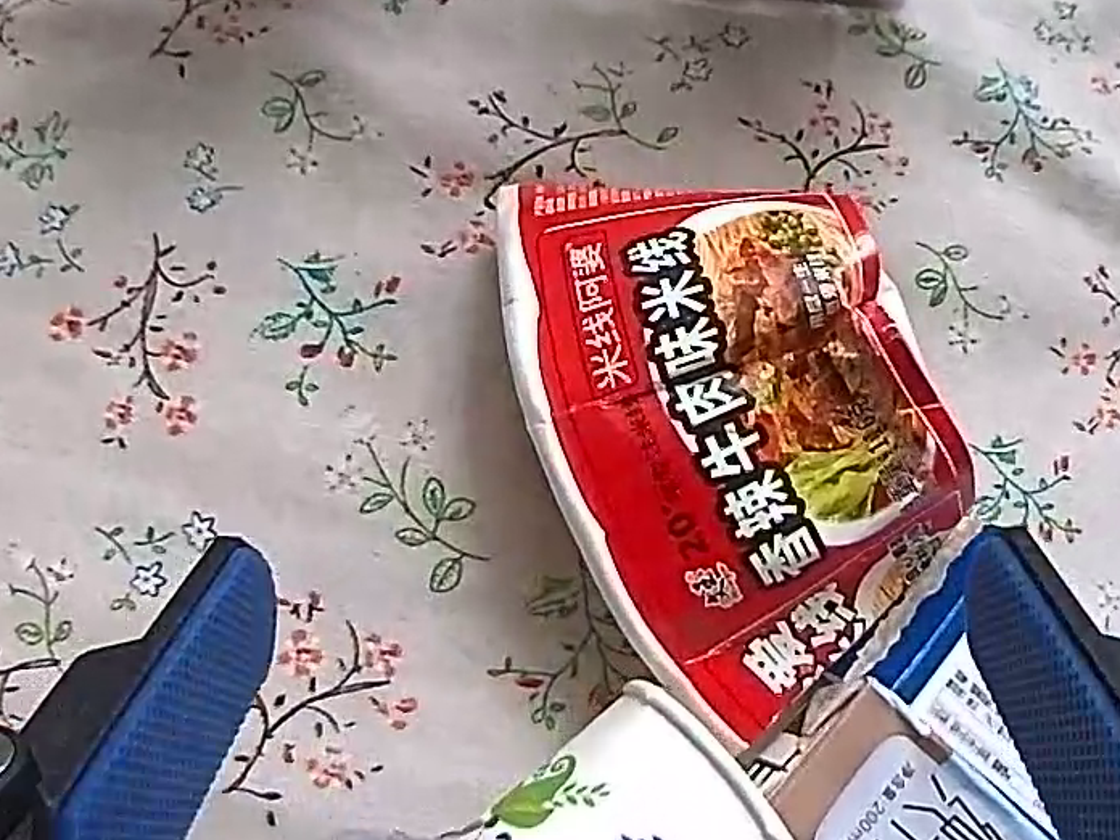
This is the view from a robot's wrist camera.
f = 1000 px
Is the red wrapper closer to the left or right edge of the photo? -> right
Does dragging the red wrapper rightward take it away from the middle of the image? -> yes
